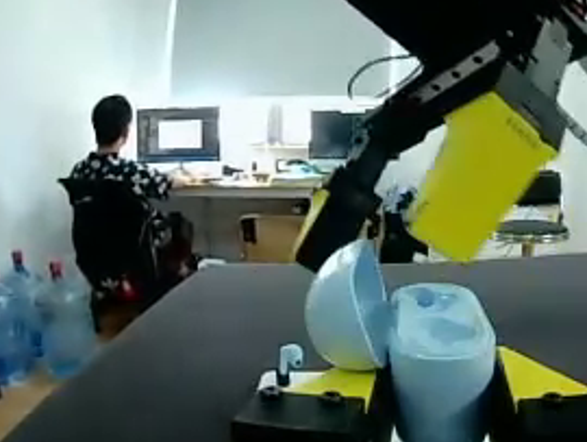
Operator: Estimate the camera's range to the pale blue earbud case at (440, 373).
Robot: 0.10 meters, roughly.
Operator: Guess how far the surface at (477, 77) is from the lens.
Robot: It's roughly 0.17 meters from the lens.
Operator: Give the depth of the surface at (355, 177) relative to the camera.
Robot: 0.21 meters, roughly.
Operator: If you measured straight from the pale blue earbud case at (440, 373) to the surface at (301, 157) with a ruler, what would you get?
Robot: It's about 2.83 meters.
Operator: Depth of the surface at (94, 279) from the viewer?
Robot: Roughly 2.10 meters from the viewpoint.
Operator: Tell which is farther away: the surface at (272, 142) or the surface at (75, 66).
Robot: It's the surface at (272, 142).
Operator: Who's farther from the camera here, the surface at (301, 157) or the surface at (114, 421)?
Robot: My answer is the surface at (301, 157).
